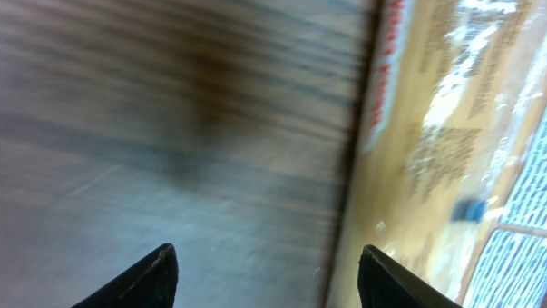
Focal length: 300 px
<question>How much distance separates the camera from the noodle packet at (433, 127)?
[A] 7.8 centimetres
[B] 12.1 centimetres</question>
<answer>B</answer>
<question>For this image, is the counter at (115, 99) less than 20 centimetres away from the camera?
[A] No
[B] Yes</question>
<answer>B</answer>
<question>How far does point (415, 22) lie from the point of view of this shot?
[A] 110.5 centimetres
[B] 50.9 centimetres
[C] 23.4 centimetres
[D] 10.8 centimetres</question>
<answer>D</answer>
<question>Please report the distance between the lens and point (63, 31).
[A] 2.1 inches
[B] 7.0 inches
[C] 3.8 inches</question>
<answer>C</answer>
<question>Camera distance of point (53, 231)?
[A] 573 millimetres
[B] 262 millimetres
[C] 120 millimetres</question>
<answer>C</answer>
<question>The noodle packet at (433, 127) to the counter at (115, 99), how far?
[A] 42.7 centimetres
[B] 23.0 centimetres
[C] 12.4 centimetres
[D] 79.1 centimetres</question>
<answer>C</answer>
